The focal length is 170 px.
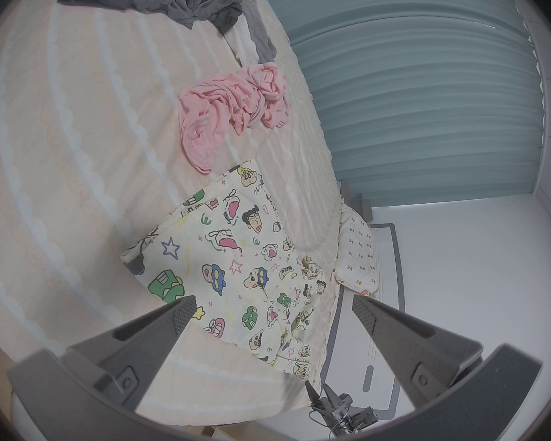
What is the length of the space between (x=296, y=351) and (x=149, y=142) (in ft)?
1.907

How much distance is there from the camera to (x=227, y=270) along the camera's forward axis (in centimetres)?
26.1

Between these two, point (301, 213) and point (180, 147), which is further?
point (301, 213)

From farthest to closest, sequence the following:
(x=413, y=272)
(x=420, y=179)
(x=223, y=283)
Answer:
(x=420, y=179), (x=413, y=272), (x=223, y=283)

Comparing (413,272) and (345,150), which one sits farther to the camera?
(345,150)

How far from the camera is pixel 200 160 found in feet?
0.749

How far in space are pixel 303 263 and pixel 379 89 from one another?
135.7 centimetres

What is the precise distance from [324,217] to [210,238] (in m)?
0.679

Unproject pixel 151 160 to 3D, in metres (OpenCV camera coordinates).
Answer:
(-0.157, -0.075, 0.172)

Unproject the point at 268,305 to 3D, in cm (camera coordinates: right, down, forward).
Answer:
(-1.5, 19.0, 34.7)

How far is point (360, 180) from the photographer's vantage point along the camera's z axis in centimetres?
155.3

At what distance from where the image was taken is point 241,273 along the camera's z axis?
0.288 metres

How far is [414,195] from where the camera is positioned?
137.7 cm

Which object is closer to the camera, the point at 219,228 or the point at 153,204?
the point at 153,204

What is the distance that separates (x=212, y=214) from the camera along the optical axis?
0.240 m

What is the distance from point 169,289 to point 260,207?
8.79 inches

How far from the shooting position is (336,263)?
0.957 meters

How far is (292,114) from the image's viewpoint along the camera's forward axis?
1.887 feet

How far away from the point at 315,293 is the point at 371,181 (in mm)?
1433

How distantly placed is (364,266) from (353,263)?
0.373 ft

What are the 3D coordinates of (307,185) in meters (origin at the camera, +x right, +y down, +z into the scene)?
(0.129, -0.138, 0.649)

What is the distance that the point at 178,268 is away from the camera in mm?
180

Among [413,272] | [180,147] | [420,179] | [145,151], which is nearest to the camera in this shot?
[145,151]
